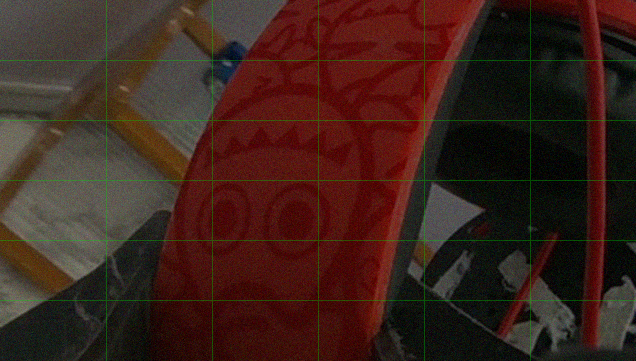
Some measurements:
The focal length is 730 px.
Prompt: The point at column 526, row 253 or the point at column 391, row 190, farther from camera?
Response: The farther one is the point at column 526, row 253.

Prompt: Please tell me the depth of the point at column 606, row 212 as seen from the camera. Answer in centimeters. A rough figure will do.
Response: That's 18 cm.

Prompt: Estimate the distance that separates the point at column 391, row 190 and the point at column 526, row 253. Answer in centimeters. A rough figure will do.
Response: Estimated: 17 cm.

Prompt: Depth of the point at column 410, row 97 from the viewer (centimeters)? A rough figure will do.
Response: Approximately 10 cm.

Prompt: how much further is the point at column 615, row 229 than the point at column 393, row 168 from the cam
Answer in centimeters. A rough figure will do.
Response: The gap is 10 cm.

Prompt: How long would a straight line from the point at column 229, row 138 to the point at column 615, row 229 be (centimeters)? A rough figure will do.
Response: My estimate is 13 cm.

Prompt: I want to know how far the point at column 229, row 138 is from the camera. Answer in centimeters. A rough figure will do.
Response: Close to 11 cm.

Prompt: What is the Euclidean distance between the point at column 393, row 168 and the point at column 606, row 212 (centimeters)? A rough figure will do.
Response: Around 10 cm.

